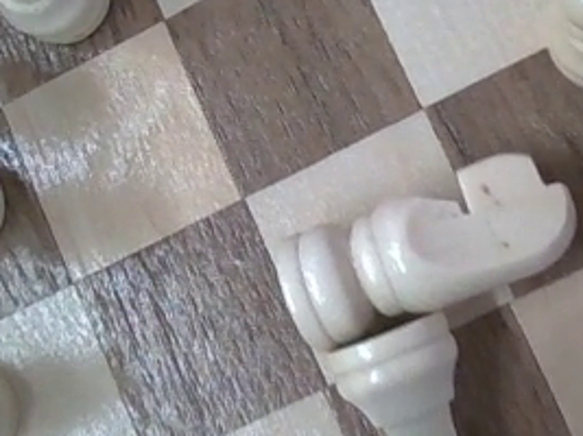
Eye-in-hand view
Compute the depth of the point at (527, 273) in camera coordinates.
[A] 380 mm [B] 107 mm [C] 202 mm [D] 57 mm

[B] 107 mm

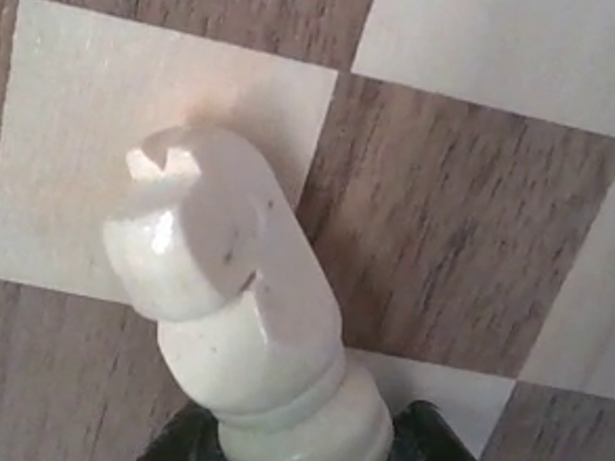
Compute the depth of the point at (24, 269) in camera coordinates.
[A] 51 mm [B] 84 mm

[B] 84 mm

